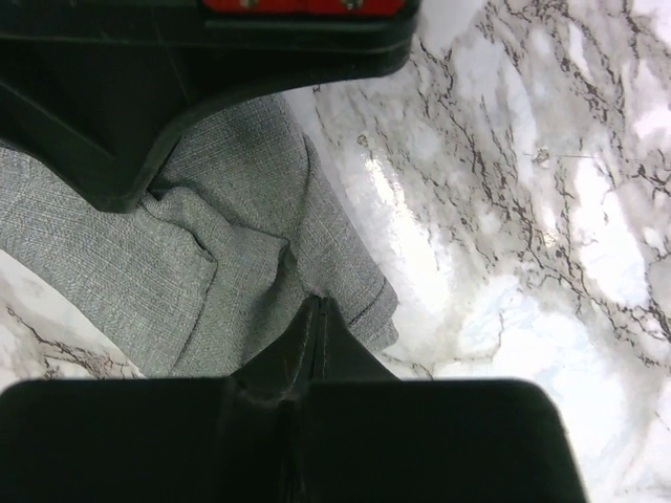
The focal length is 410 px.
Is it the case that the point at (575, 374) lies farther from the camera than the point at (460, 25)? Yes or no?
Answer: yes
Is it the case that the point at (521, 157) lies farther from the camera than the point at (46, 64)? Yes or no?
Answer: yes
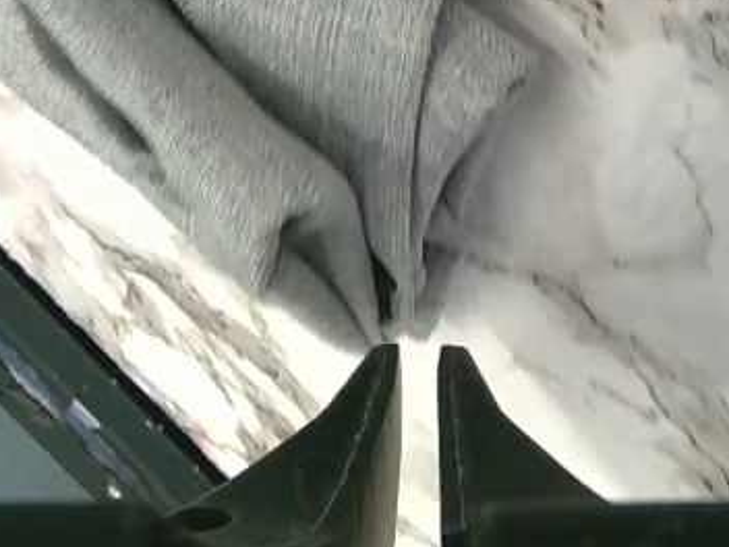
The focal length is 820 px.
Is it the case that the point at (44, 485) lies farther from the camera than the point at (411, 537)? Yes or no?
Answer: yes
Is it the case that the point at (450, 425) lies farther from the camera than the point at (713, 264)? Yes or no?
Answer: no
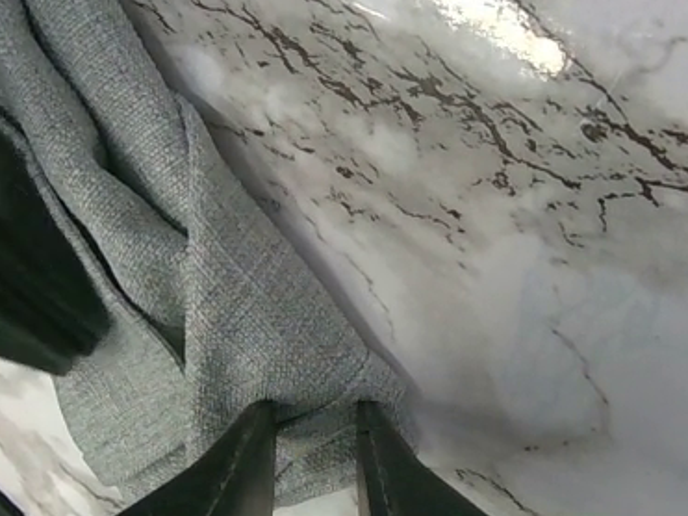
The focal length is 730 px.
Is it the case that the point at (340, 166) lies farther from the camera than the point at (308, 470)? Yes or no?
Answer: no
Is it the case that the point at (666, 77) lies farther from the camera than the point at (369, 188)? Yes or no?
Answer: no
